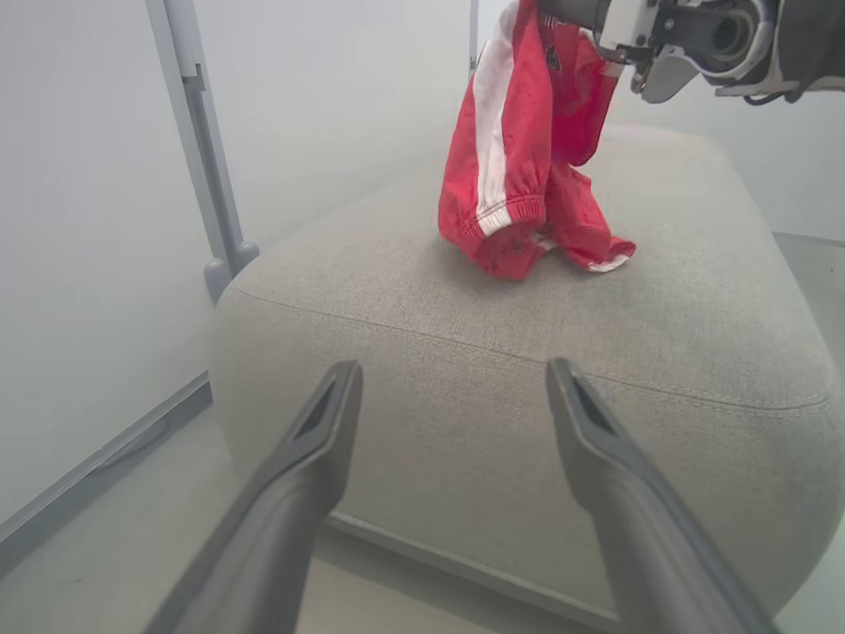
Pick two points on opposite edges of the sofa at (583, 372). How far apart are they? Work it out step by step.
Real size ≈ 53.5 cm
Edges: (211, 381), (835, 367)
Size in pixels = √((835 - 211)² + (381 - 367)²) = 624 px
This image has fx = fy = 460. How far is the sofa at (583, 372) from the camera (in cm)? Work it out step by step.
Distance = focal length · real size / size in pixels = 460 · 53.5 / 624 = 39.4 cm
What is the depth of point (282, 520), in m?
0.068
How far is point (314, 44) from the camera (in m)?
0.793
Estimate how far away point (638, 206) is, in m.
0.514
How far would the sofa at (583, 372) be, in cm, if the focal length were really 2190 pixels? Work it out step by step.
Distance = focal length · real size / size in pixels = 2190 · 53.5 / 624 = 187.8 cm
